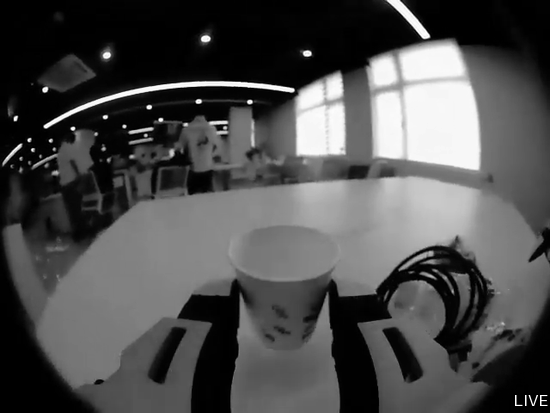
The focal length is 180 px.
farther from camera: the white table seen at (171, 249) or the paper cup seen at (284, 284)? the white table
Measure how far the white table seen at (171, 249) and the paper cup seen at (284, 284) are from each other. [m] 0.29 m
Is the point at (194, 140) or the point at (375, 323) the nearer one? the point at (375, 323)
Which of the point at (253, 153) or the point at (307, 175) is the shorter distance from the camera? the point at (307, 175)
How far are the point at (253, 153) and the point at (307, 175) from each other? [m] 1.15 m
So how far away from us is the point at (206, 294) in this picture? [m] 0.09 m
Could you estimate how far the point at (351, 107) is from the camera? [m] 2.70 m
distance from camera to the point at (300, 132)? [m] 4.27 m
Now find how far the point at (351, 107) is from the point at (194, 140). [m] 2.58 m
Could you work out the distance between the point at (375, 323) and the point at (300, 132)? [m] 4.59 m
